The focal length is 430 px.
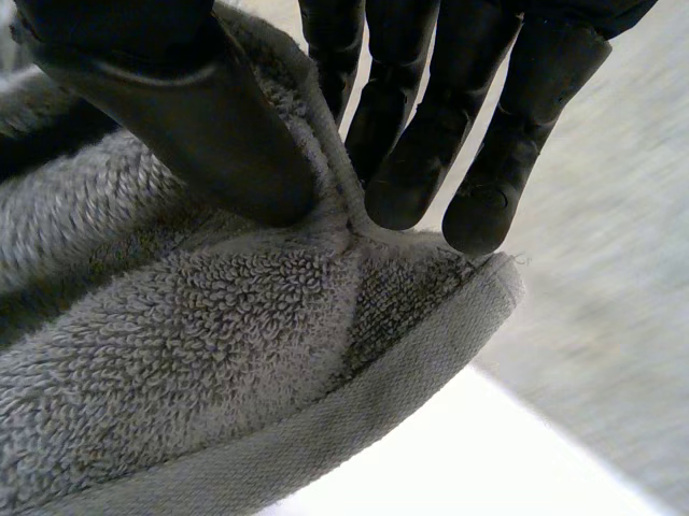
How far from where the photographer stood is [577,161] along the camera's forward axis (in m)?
0.54

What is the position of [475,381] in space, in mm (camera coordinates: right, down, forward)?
(179, 169, 562)

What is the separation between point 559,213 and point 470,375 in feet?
0.80

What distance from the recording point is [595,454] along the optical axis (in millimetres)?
551

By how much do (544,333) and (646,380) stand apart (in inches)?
4.94

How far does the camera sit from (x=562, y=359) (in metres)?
0.56

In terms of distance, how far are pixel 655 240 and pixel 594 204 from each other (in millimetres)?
79

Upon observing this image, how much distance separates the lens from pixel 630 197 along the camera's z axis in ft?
1.70

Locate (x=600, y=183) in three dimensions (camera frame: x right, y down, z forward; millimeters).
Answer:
(327, -90, 530)

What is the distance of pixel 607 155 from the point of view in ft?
1.72

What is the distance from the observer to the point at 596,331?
1.781ft

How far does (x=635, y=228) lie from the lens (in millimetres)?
517

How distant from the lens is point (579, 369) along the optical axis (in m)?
0.55

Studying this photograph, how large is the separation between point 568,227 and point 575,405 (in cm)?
23.8

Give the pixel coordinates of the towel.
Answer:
(214, 355)
